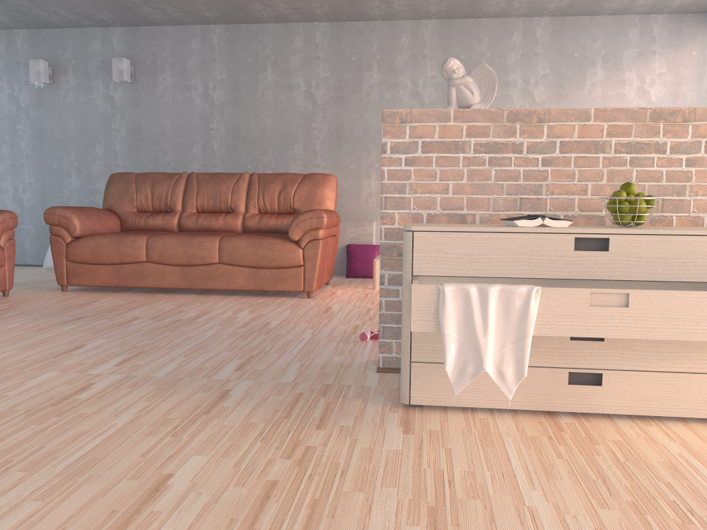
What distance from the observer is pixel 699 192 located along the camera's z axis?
90.7 inches

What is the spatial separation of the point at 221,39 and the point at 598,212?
4.85 m

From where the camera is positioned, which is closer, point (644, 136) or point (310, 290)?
point (644, 136)

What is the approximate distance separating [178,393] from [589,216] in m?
1.67

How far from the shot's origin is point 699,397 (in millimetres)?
1931

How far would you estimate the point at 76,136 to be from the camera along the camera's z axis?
638 cm

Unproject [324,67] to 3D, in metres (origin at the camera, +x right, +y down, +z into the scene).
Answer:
(-0.28, -1.95, 6.02)

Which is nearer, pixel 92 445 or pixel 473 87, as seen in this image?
pixel 92 445

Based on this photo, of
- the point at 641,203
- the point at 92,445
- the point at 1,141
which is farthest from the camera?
the point at 1,141

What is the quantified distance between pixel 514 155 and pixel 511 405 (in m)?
0.96

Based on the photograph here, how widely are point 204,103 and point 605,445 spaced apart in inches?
213

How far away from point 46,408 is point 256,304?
2211 millimetres

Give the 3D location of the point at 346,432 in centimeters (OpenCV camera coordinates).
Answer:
(-2, 50, 183)

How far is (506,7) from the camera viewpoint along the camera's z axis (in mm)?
5503

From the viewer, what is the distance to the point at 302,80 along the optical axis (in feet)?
19.9

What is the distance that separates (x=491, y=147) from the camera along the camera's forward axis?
2375 mm

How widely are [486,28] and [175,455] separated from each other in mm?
5292

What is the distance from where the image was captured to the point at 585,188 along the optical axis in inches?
92.5

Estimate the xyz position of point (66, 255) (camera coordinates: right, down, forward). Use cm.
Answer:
(-218, -7, 464)

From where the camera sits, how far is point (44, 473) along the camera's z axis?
5.03 ft

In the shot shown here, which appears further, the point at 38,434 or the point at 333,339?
the point at 333,339

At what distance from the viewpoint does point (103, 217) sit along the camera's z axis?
16.5ft

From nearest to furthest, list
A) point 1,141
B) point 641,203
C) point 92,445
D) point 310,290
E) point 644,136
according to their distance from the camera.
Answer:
point 92,445 < point 641,203 < point 644,136 < point 310,290 < point 1,141
